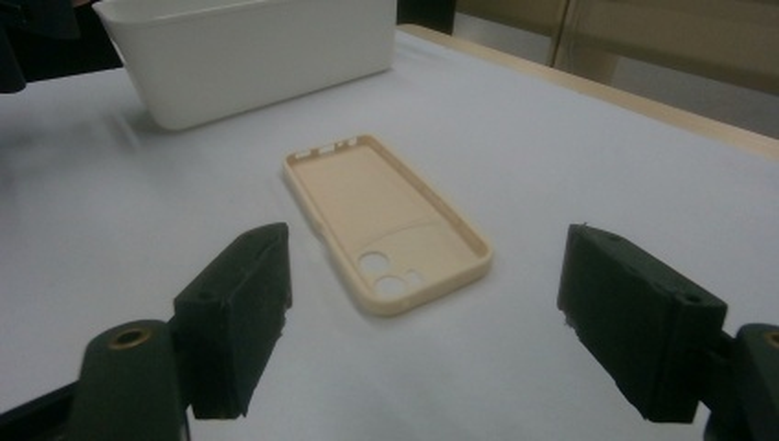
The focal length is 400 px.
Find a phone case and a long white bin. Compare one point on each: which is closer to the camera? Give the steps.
Phone case: at (410, 250), depth: about 24.2 cm
Long white bin: at (223, 57), depth: about 34.2 cm
Compare the depths: 24.2 < 34.2
Closer to the camera: phone case
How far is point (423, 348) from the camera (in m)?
0.192
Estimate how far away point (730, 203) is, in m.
0.270
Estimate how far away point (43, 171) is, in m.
0.311
